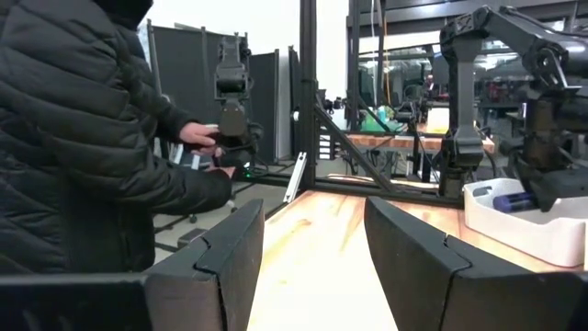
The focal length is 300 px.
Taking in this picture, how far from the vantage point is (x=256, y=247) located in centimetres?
9.0

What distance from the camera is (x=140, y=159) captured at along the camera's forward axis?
0.472 metres

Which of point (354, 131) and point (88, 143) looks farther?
point (354, 131)

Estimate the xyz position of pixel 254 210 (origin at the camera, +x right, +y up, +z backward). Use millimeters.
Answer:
(-12, -14, -93)

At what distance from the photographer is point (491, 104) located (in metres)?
4.056

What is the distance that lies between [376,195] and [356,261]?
12.36 inches

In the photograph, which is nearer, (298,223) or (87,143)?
(87,143)

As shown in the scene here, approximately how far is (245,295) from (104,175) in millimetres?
454

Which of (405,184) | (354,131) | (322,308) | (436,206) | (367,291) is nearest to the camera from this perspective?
(322,308)

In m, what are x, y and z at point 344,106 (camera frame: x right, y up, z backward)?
(0.448, 0.493, -2.529)

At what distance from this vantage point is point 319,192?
82.8 centimetres

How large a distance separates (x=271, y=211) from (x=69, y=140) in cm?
41.4

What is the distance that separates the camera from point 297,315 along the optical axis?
0.363 m

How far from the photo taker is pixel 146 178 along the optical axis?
1.568 ft

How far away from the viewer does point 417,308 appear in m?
0.073

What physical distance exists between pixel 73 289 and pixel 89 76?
0.488 m

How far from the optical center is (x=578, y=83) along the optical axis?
41.8cm

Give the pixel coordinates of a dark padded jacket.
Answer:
(83,137)
